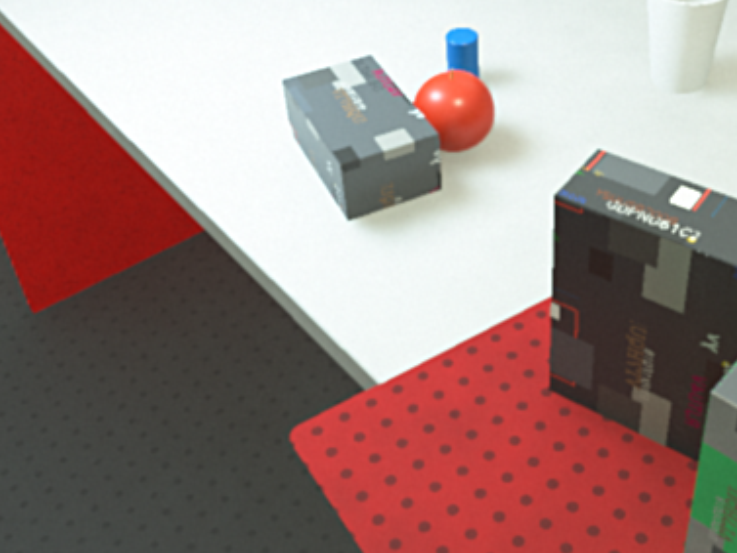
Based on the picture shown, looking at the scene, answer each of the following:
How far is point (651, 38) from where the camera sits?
1032mm

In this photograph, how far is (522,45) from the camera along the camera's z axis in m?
1.14

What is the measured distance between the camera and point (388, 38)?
3.861 ft

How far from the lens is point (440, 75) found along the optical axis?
3.227 feet

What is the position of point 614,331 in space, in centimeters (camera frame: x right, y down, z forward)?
(16.5, 3.7, 70.3)

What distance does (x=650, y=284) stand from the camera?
65.4cm

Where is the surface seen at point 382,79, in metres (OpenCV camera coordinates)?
(0.013, -0.188, 1.000)

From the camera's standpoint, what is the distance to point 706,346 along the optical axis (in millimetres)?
655

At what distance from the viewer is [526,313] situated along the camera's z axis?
85.0 cm

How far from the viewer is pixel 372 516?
2.398 ft

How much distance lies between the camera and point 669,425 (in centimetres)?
72.5
